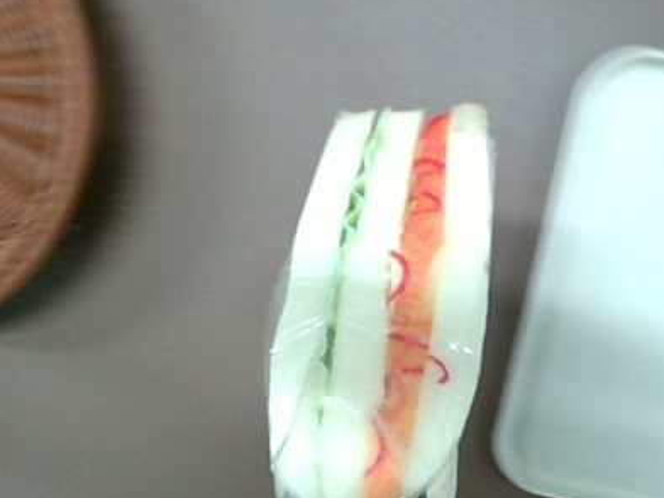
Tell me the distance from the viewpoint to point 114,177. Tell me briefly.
Estimated at 43.7 cm.
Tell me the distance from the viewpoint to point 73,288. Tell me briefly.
Estimated at 45.6 cm.
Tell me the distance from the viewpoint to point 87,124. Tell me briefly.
Estimated at 38.0 cm.
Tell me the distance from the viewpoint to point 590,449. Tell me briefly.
Estimated at 37.9 cm.
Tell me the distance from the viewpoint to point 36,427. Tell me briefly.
Estimated at 48.1 cm.
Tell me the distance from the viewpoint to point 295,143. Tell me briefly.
Estimated at 40.5 cm.
